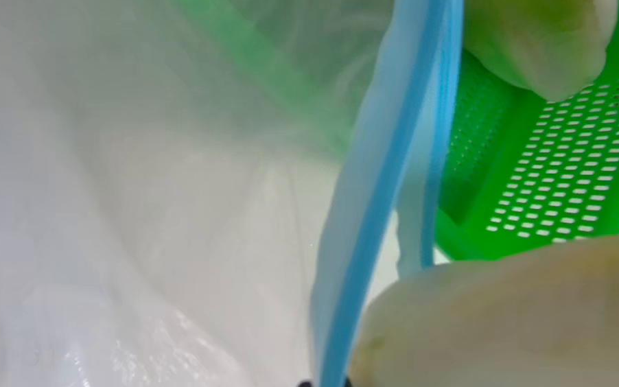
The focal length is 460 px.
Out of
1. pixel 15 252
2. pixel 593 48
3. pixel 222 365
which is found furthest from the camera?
pixel 593 48

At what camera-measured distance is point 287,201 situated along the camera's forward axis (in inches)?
11.52

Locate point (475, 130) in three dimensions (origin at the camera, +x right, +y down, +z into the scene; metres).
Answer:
(0.131, -0.048, 0.361)

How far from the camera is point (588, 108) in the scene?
334mm

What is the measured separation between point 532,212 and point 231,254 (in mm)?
203

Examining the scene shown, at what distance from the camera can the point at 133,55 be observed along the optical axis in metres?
0.259

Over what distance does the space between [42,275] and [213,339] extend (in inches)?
3.72

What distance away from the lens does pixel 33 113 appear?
0.240 meters

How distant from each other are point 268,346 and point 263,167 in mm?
99

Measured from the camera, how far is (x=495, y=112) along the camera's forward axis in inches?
14.54

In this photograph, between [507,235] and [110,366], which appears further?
[507,235]

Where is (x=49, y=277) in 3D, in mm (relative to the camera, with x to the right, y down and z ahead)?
(-131, 38, 242)

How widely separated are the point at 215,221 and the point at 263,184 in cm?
3.6

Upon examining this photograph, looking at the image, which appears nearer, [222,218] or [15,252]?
[15,252]

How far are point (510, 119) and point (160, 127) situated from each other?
274mm

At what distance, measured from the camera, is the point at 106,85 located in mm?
253

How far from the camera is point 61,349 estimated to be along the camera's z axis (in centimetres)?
24.4

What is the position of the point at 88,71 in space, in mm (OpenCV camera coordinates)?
(-121, -63, 250)

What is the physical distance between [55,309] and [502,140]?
12.76 inches

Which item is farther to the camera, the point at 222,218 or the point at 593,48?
the point at 593,48

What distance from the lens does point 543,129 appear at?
13.83 inches

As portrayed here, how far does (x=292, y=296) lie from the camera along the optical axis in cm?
29.1

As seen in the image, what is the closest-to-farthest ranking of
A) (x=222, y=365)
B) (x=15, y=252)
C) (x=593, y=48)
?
(x=15, y=252), (x=222, y=365), (x=593, y=48)
